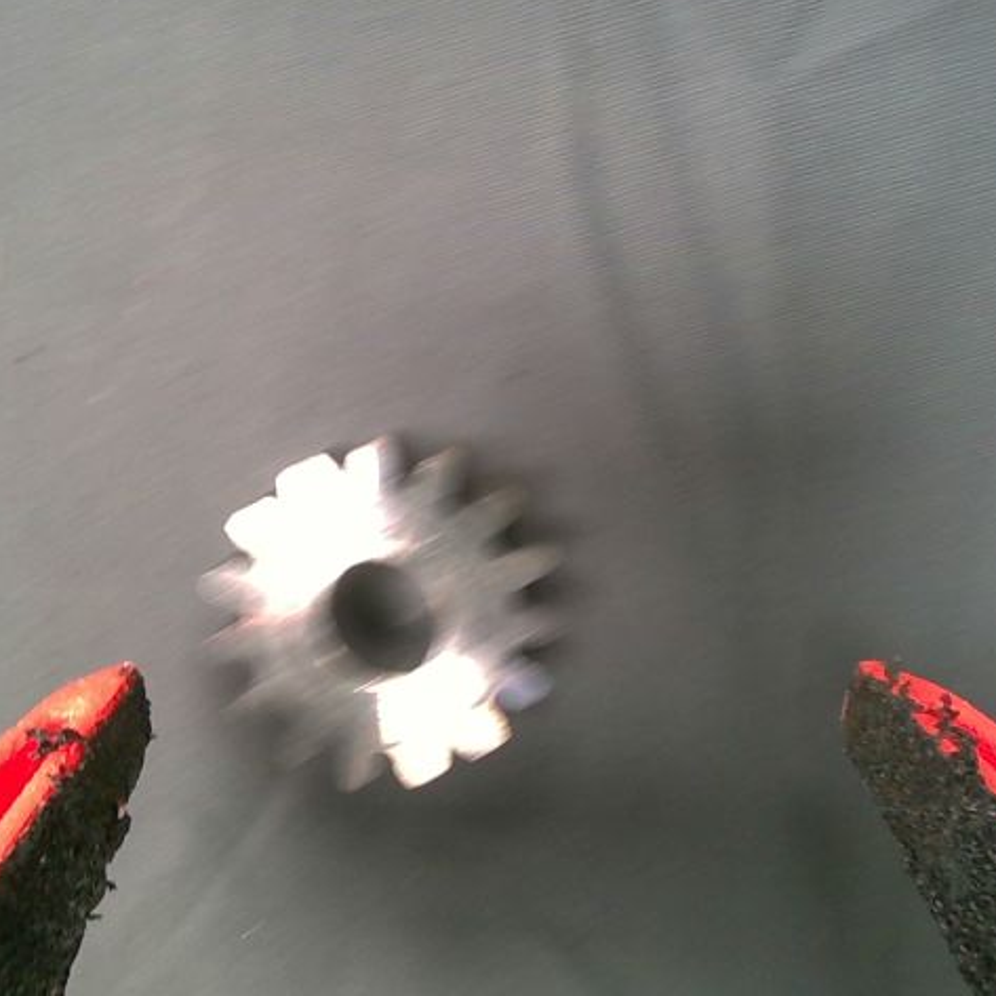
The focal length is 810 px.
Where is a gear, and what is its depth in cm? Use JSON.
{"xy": [386, 626], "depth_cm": 11.7}
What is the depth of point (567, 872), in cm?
12.8
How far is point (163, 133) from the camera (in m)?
0.117
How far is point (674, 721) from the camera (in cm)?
12.4
